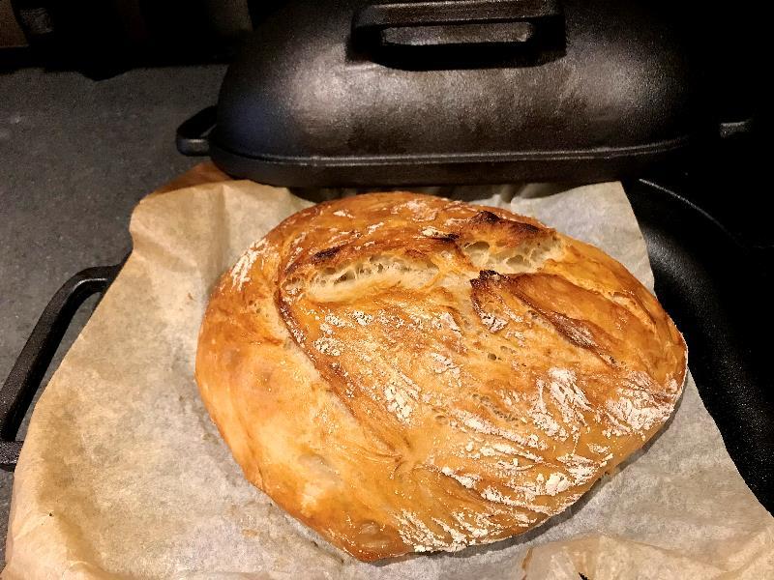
am i right that pixel (x=762, y=316) is further from camera than the round loaf of bread
True or false?
Answer:
True
what is distance of the cast iron pot handle at (x=196, y=132) to the camera
Use inches. A rough figure will do. Reply in plain English.
Answer:
By my estimate, the cast iron pot handle at (x=196, y=132) is 21 inches from the camera.
Order pixel (x=679, y=254) and pixel (x=458, y=32) by distance to the camera: which is closest? Reply in plain English.
Answer:
Measured from the camera, the closer of pixel (x=679, y=254) and pixel (x=458, y=32) is pixel (x=458, y=32).
How far is pixel (x=373, y=42) from where the picture was taken? Use inches. A rough figure will do. Reply in plain English.
Answer:
Pixel (x=373, y=42) appears at a camera distance of 18 inches.
